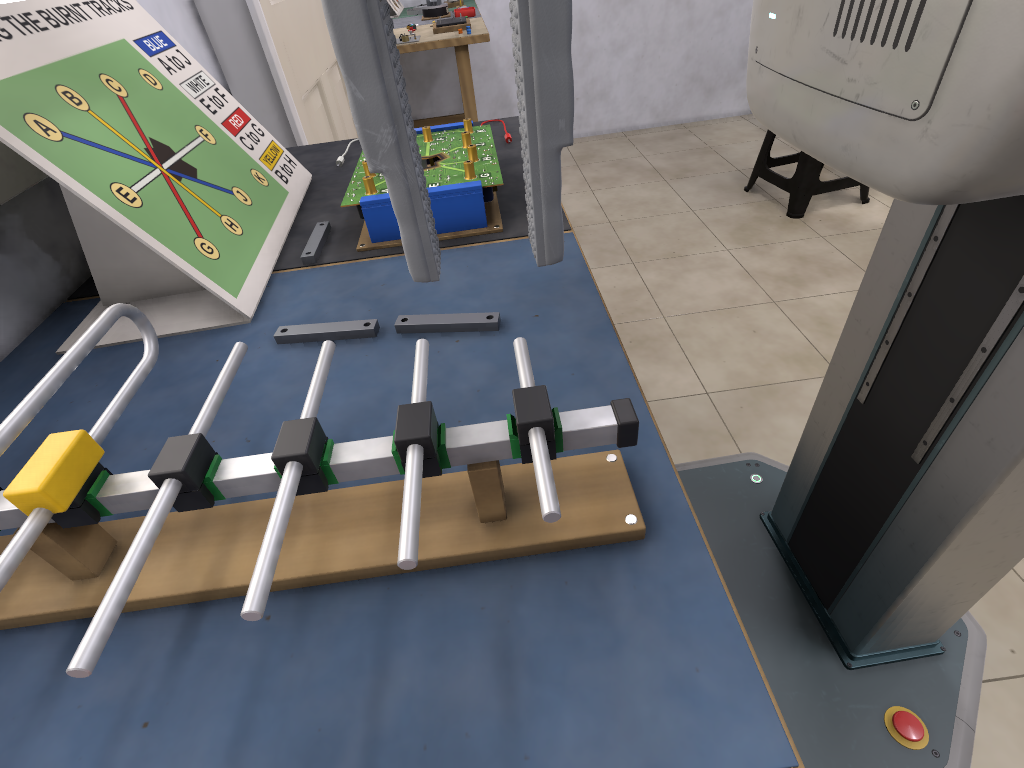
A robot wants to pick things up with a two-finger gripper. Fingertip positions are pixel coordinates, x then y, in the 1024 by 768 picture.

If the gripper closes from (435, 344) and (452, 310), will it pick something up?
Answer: Yes

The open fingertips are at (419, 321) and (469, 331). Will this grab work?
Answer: No

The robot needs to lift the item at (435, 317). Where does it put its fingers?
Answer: [[440, 311], [454, 341]]

